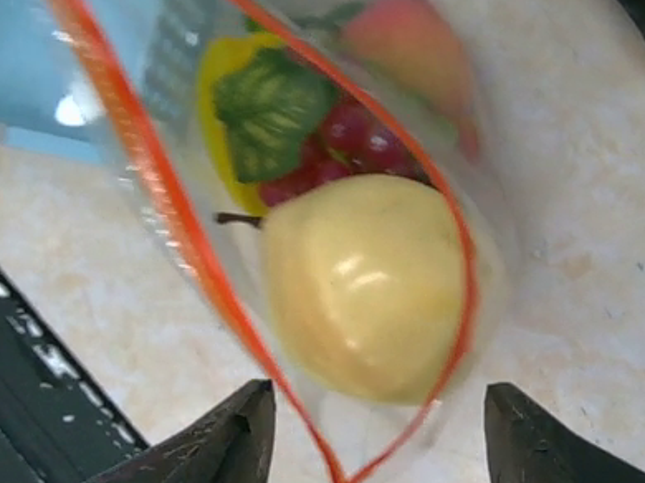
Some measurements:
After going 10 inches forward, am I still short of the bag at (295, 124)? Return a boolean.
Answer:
false
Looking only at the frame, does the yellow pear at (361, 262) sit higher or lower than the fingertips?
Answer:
higher
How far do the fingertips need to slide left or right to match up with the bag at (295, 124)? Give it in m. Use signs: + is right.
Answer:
-0.033
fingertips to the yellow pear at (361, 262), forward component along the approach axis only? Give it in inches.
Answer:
2.0
